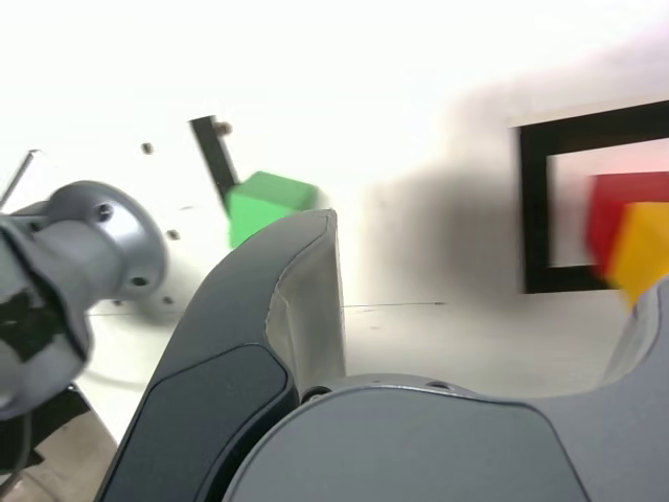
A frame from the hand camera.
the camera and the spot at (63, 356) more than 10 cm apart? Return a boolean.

true

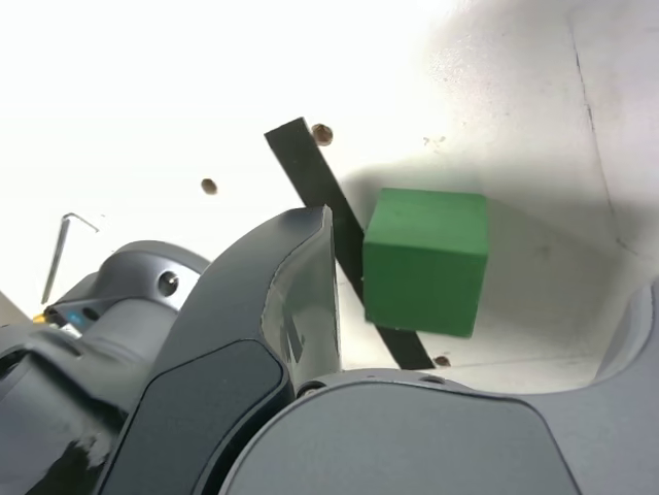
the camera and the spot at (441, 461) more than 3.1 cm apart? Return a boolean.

true

